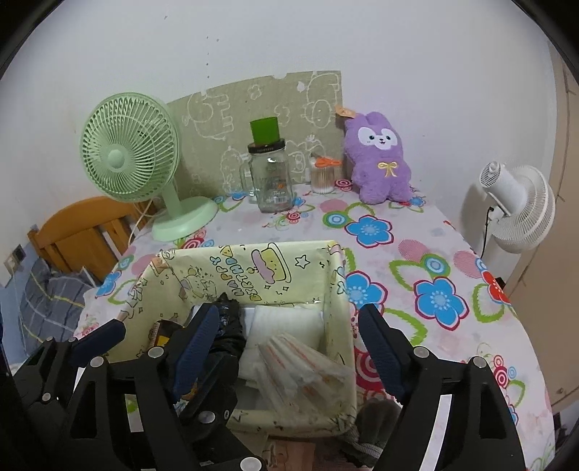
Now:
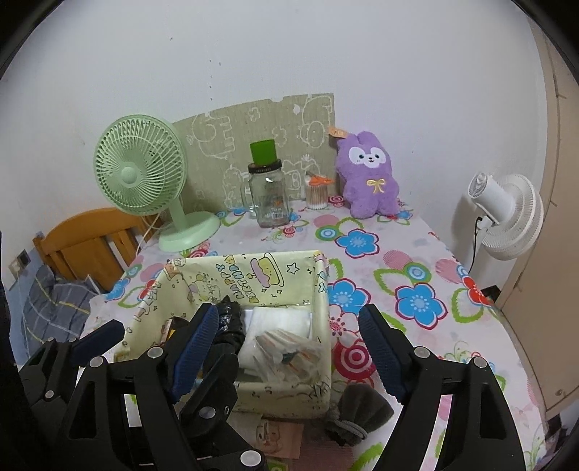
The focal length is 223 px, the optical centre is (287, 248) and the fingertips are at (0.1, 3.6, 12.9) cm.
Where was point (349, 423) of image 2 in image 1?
[370, 446]
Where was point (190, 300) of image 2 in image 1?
[183, 298]
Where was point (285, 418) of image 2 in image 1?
[294, 437]
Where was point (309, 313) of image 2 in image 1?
[320, 312]
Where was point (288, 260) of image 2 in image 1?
[296, 252]
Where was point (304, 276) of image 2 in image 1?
[315, 270]
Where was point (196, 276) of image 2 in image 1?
[188, 270]
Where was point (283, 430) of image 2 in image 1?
[292, 450]
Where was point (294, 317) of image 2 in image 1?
[303, 318]
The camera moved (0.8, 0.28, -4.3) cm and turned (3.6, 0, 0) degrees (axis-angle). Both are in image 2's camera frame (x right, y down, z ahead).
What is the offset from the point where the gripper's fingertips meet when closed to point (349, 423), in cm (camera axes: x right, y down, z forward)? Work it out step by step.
Match in image 1: (370, 446)
Lens distortion: too large to triangulate
Depth by eye ≈ 13.8 cm
Right of the camera ≈ 5.2 cm
Down from the camera ≈ 14.6 cm
From the fingertips = (right, down, depth) − fingertips = (5.2, 14.6, 13.8) − (0.1, 3.6, 12.9) = (5.1, 11.0, 0.9) cm
Between the fingers? no
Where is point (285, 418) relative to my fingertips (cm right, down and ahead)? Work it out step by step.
Match in image 1: (294, 437)
Lens distortion: too large to triangulate
Depth by eye ≈ 17.5 cm
Right of the camera ≈ -0.2 cm
Down from the camera ≈ 17.0 cm
From the fingertips = (right, down, depth) − fingertips = (-0.2, 17.0, 17.5) − (0.1, 3.6, 12.9) = (-0.3, 13.4, 4.6) cm
Between the fingers? no
